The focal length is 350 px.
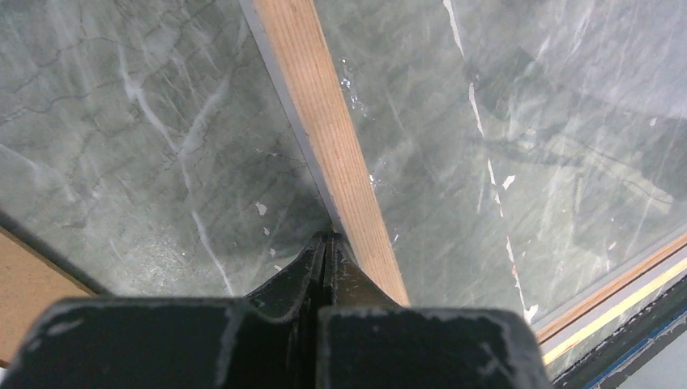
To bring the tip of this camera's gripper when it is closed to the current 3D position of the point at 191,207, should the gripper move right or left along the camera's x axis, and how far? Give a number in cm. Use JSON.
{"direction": "left", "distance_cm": 4.8}

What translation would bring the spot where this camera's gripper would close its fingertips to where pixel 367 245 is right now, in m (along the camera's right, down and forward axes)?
(0.017, 0.004, 0.005)

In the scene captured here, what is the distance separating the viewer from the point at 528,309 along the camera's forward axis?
250 millimetres

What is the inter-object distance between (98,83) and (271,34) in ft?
0.170

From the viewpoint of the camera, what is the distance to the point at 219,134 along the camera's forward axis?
0.118 m

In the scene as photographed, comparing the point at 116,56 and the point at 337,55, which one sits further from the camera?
the point at 337,55

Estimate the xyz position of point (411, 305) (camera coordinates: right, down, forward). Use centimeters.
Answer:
(3.9, 6.1, 19.5)

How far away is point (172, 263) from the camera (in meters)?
0.131

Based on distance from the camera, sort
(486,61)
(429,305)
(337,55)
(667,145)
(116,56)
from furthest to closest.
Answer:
(667,145)
(429,305)
(486,61)
(337,55)
(116,56)

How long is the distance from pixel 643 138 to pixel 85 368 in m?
0.284

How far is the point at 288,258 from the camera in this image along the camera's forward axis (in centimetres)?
15.0

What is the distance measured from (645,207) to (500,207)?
0.150 meters

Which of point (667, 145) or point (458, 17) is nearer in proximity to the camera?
point (458, 17)

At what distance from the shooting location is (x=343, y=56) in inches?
4.82

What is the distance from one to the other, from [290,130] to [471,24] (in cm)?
8.2

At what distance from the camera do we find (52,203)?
0.351 ft

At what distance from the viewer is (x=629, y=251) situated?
0.894 feet

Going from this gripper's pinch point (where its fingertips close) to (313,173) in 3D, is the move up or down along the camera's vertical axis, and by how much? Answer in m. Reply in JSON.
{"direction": "up", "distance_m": 0.026}

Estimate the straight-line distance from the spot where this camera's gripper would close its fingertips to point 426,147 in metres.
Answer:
0.058

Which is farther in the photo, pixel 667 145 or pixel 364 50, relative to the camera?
pixel 667 145

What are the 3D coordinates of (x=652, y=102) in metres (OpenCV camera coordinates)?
(0.182, -0.055, 0.203)

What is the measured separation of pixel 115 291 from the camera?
0.415 feet

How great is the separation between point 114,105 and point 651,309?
1.527 feet

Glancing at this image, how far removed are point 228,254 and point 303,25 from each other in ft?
0.289

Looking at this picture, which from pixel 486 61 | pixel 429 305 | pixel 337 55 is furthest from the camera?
pixel 429 305

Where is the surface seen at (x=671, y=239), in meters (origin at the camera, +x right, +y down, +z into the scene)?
(0.275, 0.036, 0.289)

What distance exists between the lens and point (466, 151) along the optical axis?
0.535 ft
